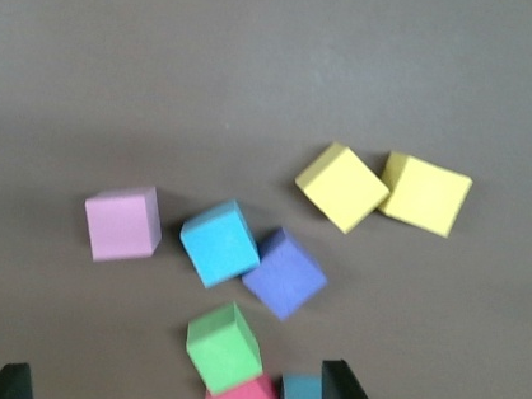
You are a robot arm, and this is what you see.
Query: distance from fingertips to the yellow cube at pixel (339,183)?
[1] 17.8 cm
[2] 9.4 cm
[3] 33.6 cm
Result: [3]
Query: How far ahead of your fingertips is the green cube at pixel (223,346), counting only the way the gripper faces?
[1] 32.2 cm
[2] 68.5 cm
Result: [1]
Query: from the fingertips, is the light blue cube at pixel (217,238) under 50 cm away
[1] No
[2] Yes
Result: [2]
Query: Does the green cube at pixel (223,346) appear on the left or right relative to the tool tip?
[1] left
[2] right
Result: [2]
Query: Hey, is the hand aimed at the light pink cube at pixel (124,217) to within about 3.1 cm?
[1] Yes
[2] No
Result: [2]
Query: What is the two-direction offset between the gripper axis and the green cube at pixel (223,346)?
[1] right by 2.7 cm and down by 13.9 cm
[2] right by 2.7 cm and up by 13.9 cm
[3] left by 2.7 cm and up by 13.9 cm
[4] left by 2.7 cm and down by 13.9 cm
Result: [1]
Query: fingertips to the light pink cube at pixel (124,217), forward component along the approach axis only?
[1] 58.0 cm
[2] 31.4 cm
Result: [2]
